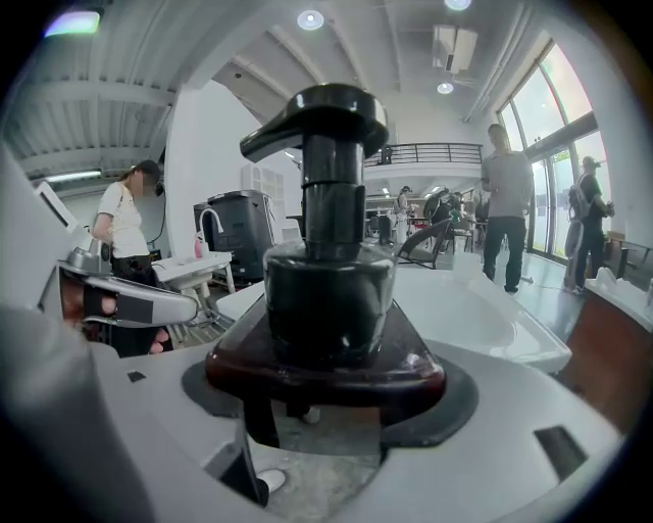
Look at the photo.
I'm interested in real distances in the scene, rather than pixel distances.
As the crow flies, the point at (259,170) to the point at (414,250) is 3032 millimetres.
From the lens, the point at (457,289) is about 345 millimetres away.
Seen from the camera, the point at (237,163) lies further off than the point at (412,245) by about 1373 millimetres.
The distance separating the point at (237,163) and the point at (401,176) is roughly 5234 millimetres.
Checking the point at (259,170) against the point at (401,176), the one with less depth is the point at (259,170).
